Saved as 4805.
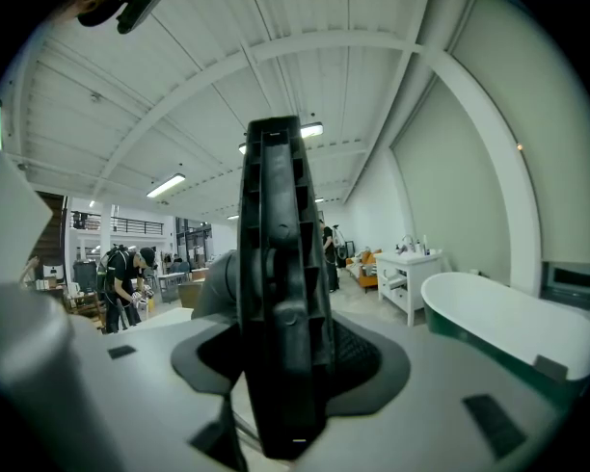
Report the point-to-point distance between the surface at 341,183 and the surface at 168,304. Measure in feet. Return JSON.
{"result_ft": 20.3}
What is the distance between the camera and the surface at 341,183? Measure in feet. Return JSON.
{"result_ft": 14.4}
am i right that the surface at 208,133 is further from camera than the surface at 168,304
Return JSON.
{"result": false}
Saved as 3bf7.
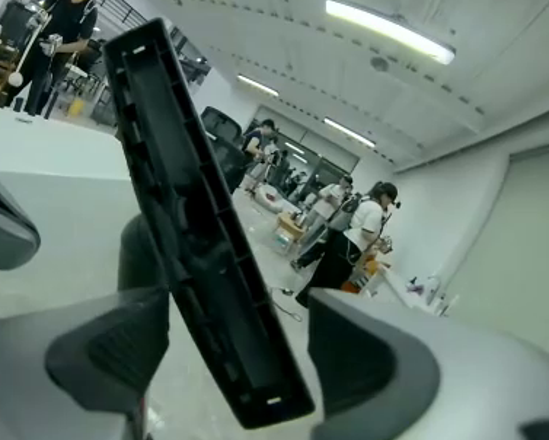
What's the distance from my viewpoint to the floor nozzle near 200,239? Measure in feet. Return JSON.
{"result_ft": 0.3}
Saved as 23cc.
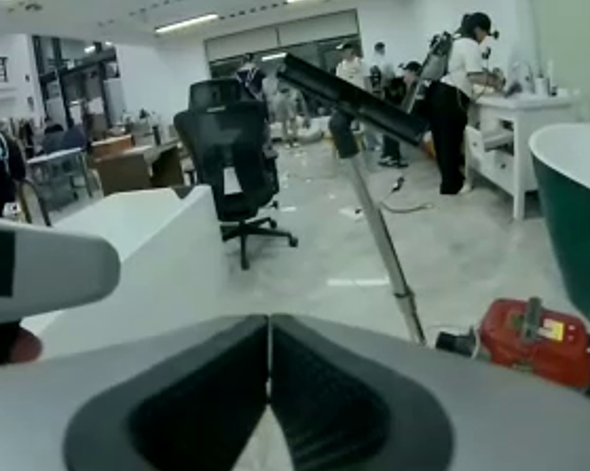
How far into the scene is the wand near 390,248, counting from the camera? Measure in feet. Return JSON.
{"result_ft": 2.1}
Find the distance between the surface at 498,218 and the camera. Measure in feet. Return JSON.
{"result_ft": 6.7}
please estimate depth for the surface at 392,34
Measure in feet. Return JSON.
{"result_ft": 13.6}
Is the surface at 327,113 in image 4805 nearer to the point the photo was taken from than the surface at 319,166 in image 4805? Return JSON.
{"result": true}
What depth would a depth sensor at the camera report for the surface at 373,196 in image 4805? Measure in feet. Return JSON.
{"result_ft": 10.0}
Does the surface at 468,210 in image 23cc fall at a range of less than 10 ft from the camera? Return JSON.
{"result": true}
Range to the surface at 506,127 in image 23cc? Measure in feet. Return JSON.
{"result_ft": 6.3}
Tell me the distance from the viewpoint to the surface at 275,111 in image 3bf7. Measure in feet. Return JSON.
{"result_ft": 14.4}
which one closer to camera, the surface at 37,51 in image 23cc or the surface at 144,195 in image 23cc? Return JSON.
{"result": "surface at 144,195 in image 23cc"}
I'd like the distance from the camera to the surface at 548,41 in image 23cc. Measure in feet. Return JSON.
{"result_ft": 6.1}
